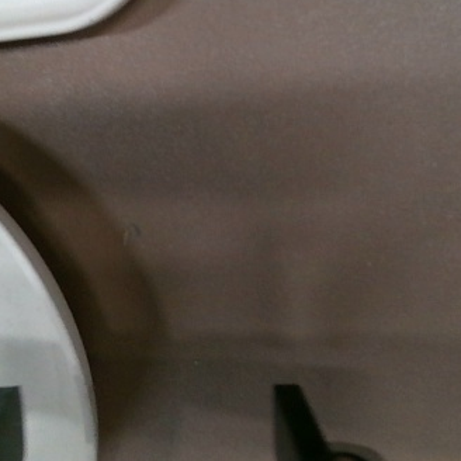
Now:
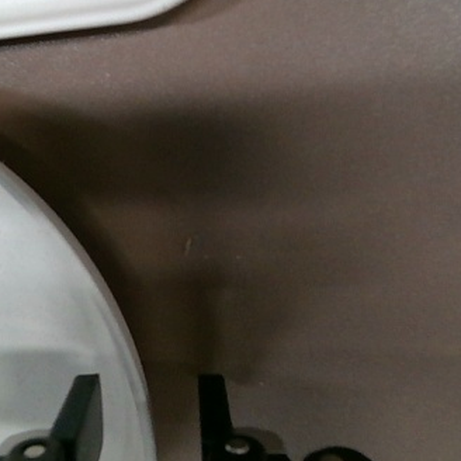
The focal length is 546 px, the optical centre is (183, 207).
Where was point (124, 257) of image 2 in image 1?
[70, 248]
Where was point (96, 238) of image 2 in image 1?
[44, 231]
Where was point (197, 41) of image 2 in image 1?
[128, 49]
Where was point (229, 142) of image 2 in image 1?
[160, 141]
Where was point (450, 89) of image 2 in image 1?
[349, 92]
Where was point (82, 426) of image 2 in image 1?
on the gripper
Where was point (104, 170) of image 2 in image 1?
[50, 168]
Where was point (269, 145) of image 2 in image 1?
[194, 144]
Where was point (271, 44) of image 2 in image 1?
[193, 52]
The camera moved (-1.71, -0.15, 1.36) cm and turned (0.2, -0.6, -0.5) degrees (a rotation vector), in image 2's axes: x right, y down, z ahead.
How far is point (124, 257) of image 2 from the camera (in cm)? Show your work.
Same point in image 1: (70, 248)
Lens distortion: small
With the camera's turn undone = (70, 248) rotated by (-0.2, 0.6, 0.5) degrees = (76, 249)
Disparity in x = 76 - 124 = -48 px
Pixels from centre = 76 - 183 = -107 px
Depth = (focal length * move right - pixels from centre * move ahead) / disparity = (546 * (-1.71) - (-107) * 1.36) / (-48) = (-933.66 - (-145.52)) / (-48) = -788.14 / (-48) = 16.4 cm
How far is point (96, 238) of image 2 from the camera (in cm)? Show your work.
Same point in image 1: (44, 231)
Lens distortion: small
With the camera's turn undone = (44, 231) rotated by (-0.2, 0.6, 0.5) degrees = (50, 232)
Disparity in x = 50 - 96 = -46 px
Pixels from centre = 50 - 183 = -133 px
Depth = (focal length * move right - pixels from centre * move ahead) / disparity = (546 * (-1.71) - (-133) * 1.36) / (-46) = (-933.66 - (-180.88)) / (-46) = -752.78 / (-46) = 16.4 cm
